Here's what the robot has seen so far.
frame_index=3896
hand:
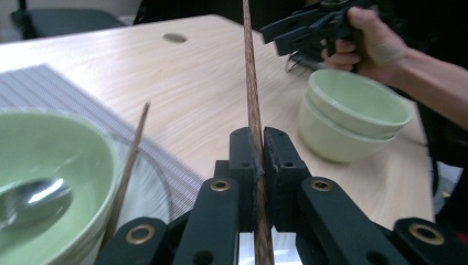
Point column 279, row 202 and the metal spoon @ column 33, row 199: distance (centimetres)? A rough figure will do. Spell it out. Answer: eighteen centimetres
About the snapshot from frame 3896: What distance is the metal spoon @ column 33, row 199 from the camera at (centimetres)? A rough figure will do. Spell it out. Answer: seventeen centimetres
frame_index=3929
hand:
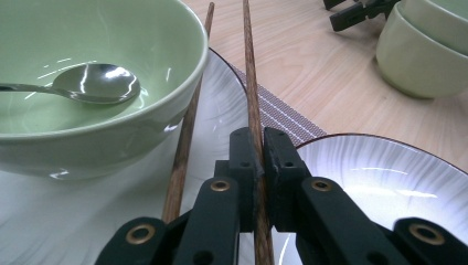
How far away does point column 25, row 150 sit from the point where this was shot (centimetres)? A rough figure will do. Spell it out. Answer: seven centimetres
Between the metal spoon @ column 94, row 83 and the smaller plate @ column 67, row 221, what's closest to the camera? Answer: the smaller plate
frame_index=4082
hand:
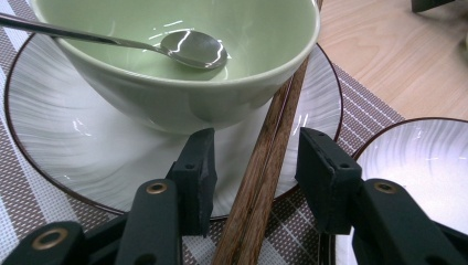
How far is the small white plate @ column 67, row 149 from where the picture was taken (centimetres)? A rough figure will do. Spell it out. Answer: twelve centimetres
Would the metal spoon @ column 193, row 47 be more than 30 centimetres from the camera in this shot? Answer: no
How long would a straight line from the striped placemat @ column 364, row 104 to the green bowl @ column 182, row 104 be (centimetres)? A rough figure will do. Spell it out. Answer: sixteen centimetres
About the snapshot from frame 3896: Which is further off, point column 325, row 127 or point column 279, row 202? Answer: point column 325, row 127
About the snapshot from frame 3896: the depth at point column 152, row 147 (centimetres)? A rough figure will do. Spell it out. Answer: twenty-six centimetres
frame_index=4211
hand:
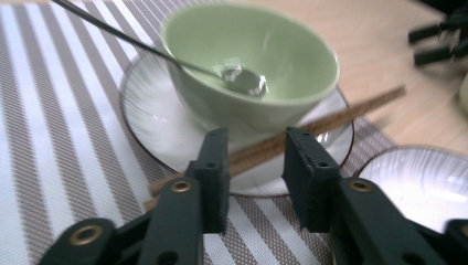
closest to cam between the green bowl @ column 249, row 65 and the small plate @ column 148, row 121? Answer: the small plate
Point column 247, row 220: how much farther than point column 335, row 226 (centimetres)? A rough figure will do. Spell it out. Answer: nine centimetres
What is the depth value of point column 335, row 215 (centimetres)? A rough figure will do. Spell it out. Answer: seven centimetres
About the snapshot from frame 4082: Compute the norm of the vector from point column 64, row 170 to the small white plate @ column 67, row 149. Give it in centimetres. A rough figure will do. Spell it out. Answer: two centimetres
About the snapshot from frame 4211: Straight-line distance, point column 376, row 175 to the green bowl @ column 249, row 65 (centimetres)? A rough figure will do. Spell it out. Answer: fourteen centimetres
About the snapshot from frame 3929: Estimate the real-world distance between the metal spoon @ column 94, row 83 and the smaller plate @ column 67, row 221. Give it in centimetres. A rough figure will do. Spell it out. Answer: eight centimetres
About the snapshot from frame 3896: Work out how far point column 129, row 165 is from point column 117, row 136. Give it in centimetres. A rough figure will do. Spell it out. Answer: eight centimetres
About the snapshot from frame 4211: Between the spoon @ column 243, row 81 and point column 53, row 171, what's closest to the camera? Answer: point column 53, row 171
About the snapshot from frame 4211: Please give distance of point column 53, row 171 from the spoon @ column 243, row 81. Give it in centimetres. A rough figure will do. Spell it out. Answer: fifteen centimetres
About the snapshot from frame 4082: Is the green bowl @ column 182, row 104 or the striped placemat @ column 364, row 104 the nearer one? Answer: the green bowl
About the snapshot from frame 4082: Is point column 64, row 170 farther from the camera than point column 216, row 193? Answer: no
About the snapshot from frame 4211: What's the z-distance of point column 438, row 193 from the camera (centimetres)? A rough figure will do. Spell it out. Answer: eighteen centimetres
